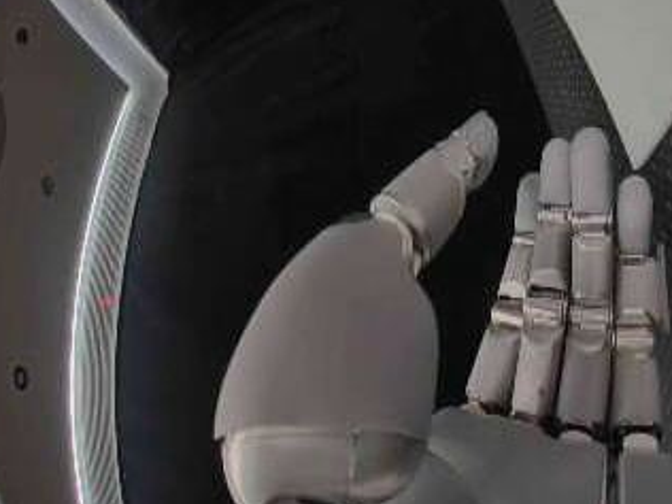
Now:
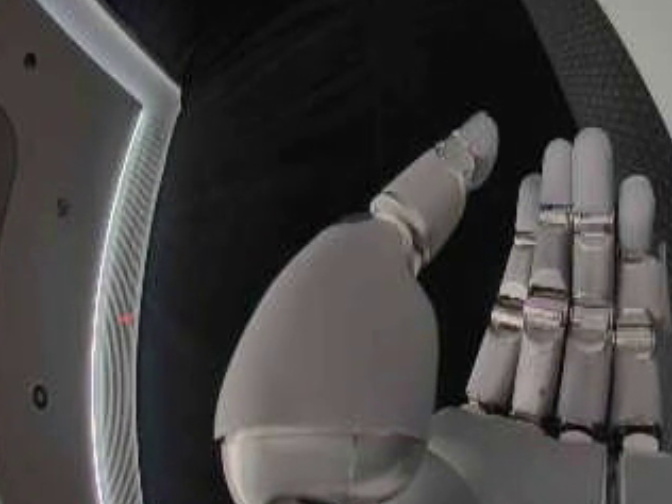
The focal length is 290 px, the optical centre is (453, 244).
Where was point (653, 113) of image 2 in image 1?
[601, 103]
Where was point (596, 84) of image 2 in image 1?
[557, 79]
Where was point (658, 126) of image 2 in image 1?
[604, 114]
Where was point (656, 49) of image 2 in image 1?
[601, 46]
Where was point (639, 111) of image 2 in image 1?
[590, 102]
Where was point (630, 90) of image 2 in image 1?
[583, 83]
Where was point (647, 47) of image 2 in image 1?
[595, 45]
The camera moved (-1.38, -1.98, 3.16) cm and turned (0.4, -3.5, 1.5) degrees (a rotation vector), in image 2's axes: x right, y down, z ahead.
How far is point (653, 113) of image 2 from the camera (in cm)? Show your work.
In image 1: (601, 103)
Lens distortion: too large to triangulate
Depth ≈ 17.8 cm
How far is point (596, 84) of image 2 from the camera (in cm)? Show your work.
In image 1: (557, 79)
Lens distortion: too large to triangulate
Depth ≈ 25.5 cm
